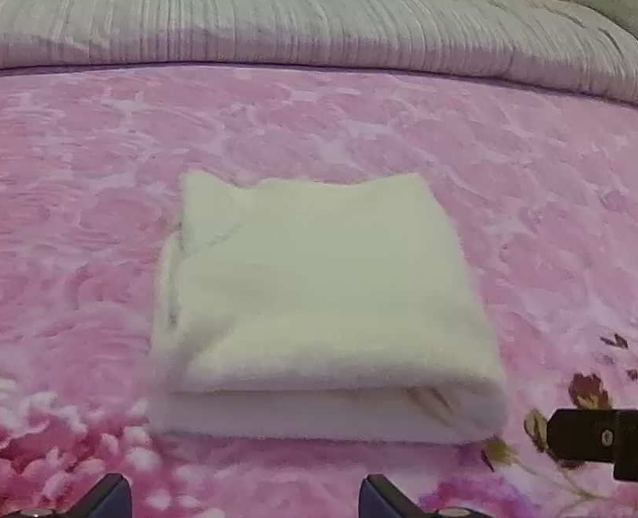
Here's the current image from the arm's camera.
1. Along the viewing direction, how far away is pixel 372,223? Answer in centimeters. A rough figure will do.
About 46 centimeters.
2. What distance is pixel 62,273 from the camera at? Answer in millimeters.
About 455 millimeters.
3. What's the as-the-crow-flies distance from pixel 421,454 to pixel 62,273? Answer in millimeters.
About 319 millimeters.
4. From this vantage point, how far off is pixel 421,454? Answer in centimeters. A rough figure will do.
About 33 centimeters.
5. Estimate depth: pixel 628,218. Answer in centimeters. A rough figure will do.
About 72 centimeters.
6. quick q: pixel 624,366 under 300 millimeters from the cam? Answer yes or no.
No.
